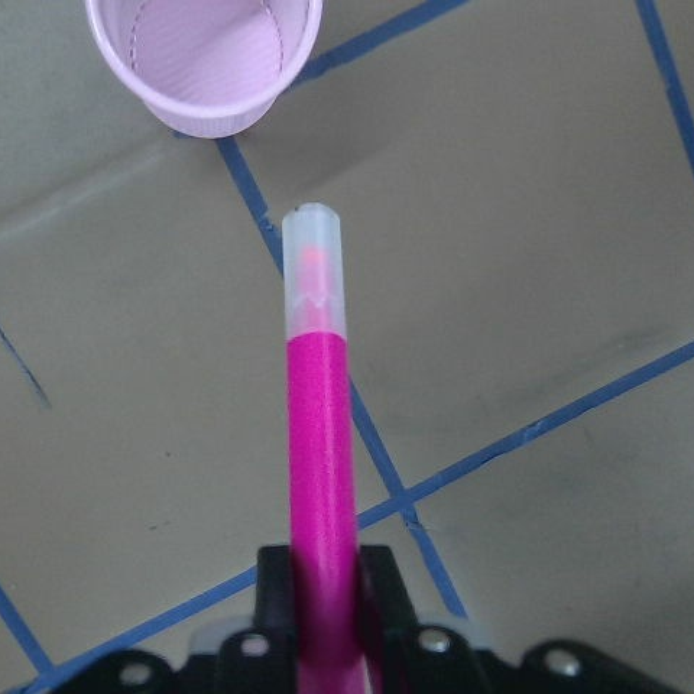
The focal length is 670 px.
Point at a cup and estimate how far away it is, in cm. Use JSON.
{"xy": [208, 64], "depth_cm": 34.6}
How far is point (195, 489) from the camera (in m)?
0.397
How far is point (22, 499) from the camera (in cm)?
38.8
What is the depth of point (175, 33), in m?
0.342
